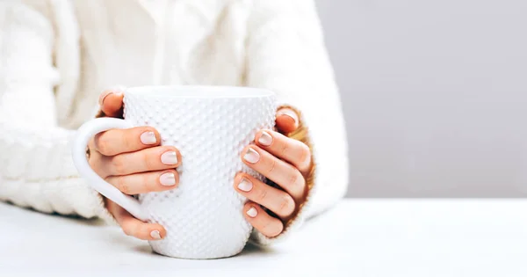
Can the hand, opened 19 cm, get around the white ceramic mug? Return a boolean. True
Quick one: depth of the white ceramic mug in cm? ~56.3 cm.
